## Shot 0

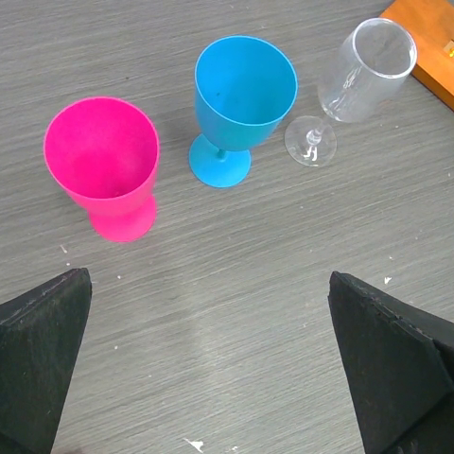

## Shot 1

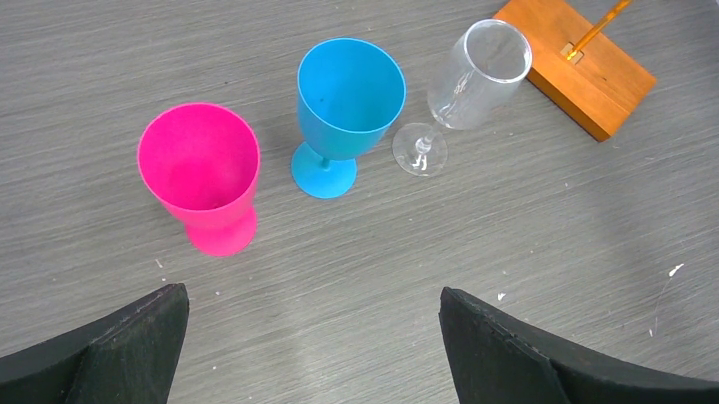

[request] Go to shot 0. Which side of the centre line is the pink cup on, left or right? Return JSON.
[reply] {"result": "left"}
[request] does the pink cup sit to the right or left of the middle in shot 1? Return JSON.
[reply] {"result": "left"}
